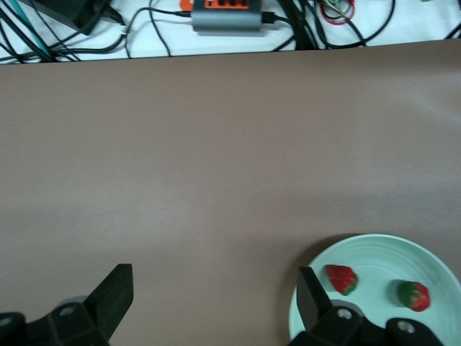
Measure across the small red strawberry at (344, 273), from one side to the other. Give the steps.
Actual span ≈ 2.8 cm
Opposite edges: (332, 284), (351, 268)
Span in the image = sqrt((351 - 332)^2 + (284 - 268)^2) = 25 px
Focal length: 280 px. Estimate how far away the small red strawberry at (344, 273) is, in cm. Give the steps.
Depth = focal length * actual span / span in the image = 280 * 2.8 / 25 = 31.4 cm
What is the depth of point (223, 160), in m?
0.363
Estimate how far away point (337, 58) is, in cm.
37.3
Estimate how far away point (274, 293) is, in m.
0.342
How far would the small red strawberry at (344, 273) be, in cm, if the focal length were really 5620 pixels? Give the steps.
Depth = focal length * actual span / span in the image = 5620 * 2.8 / 25 = 629.4 cm
